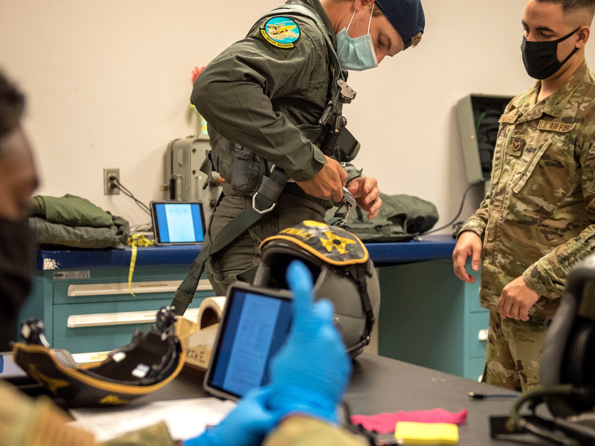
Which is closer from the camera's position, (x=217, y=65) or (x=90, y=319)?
(x=217, y=65)

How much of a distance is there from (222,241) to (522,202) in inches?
32.3

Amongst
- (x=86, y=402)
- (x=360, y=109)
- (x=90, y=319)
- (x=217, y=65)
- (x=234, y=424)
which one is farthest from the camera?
(x=360, y=109)

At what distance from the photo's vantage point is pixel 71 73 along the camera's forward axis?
3.54m

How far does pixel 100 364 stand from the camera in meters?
1.39

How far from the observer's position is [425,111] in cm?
421

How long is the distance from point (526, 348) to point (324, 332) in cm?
133

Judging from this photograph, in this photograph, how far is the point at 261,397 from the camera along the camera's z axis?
0.90 m

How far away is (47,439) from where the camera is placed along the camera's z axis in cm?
57

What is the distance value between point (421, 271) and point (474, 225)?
1.54 m

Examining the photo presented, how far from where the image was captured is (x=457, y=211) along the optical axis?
427 cm

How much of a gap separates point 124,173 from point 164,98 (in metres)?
0.41

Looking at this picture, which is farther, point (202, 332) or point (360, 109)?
point (360, 109)

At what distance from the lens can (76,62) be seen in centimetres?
355

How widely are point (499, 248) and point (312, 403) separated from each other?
1.43 m

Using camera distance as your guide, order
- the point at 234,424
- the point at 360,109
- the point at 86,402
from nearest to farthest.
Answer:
the point at 234,424, the point at 86,402, the point at 360,109

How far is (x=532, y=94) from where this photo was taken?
2.18m

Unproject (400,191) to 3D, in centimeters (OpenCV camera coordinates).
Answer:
(57, -18, 415)

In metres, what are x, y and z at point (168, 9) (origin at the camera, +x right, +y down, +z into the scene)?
(-0.62, -1.03, 3.68)

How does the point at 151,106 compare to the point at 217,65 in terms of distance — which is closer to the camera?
the point at 217,65

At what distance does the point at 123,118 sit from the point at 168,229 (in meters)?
0.80

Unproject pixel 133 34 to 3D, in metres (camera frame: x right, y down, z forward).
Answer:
(-0.78, -0.90, 3.62)

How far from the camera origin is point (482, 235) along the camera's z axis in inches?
86.5
